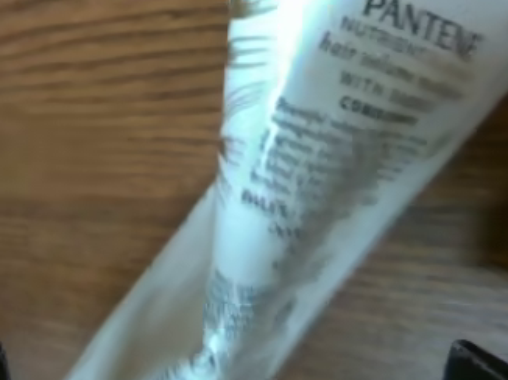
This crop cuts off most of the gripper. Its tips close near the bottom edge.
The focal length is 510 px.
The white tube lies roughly 2.8 inches from the fingertips.
